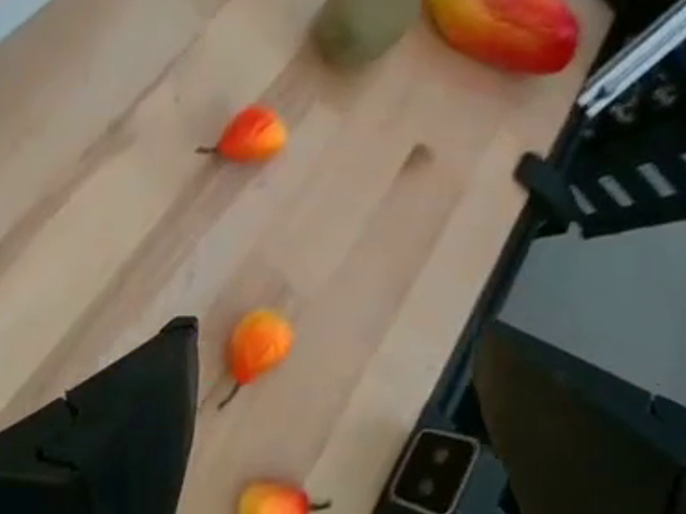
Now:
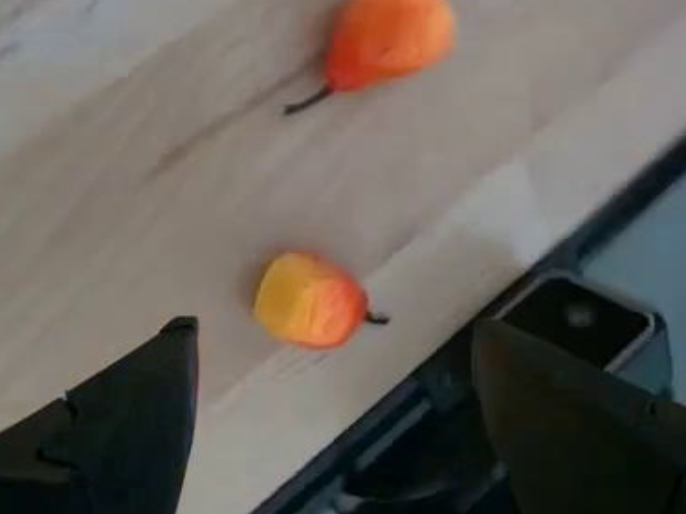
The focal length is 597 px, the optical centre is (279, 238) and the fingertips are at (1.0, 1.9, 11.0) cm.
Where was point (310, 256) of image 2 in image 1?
[263, 482]
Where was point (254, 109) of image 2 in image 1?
[200, 414]
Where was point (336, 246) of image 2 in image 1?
[278, 468]
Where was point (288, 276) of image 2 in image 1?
[251, 502]
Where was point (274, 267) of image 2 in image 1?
[243, 499]
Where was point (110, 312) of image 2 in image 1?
out of view
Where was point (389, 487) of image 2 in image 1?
out of view
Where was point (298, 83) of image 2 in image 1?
[221, 387]
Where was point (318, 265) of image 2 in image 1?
[268, 487]
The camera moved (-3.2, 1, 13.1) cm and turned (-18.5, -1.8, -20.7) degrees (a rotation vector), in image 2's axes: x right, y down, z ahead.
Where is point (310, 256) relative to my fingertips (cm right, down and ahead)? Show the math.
Same point in image 1: (263, 482)
Lens distortion: small
With the camera's turn undone = (263, 482) rotated by (18.5, 1.8, 20.7) degrees = (236, 264)
Parallax in x = 236 - 310 = -74 px
Pixels from centre = 236 - 279 = -43 px
Depth = (focal length · move right - pixels from centre · move ahead) / parallax = (597 · (-3.2) - (-43) · 13.1) / (-74) = (-1910.4 - (-563.3)) / (-74) = -1347.1 / (-74) = 18.2 cm
Right of the camera = (x - centre x) · depth / focal length = (310 - 279) · 18.2 / 597 = 0.9 cm
Down from the camera = (y - centre y) · depth / focal length = (256 - 238) · 18.2 / 597 = 0.5 cm
From the fingertips = (right, down, depth) - fingertips = (0.9, 0.5, 18.2) - (1.0, 1.9, 11.0) = (-0.1, -1.4, 7.2) cm
If I closed now, would that point be between the fingertips? no
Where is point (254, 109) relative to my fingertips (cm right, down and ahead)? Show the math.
Same point in image 1: (200, 414)
Lens distortion: small
With the camera's turn undone = (200, 414) rotated by (18.5, 1.8, 20.7) degrees = (200, 186)
Parallax in y = 186 - 109 = 77 px
Pixels from centre = 186 - 238 = -52 px
Depth = (focal length · move down - pixels from centre · move ahead) / parallax = (597 · 1 - (-52) · 13.1) / 77 = (597 - (-681.2)) / 77 = 1278.2 / 77 = 16.6 cm
Right of the camera = (x - centre x) · depth / focal length = (254 - 279) · 16.6 / 597 = -0.7 cm
Down from the camera = (y - centre y) · depth / focal length = (109 - 238) · 16.6 / 597 = -3.6 cm
From the fingertips = (right, down, depth) - fingertips = (-0.7, -3.6, 16.6) - (1.0, 1.9, 11.0) = (-1.7, -5.5, 5.6) cm
If I closed now, would that point be between the fingertips? no
